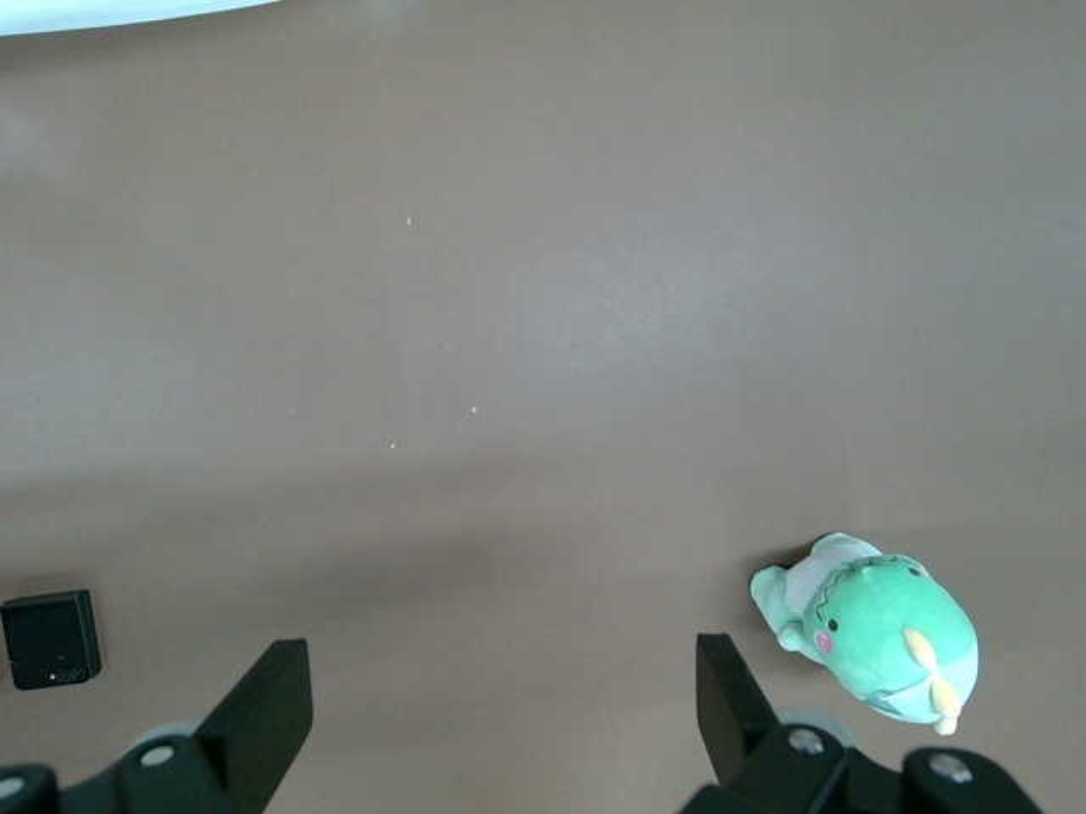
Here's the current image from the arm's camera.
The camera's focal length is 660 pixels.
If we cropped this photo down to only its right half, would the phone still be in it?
No.
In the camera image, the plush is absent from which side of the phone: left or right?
Left.
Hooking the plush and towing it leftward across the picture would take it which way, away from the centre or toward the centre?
Toward the centre.
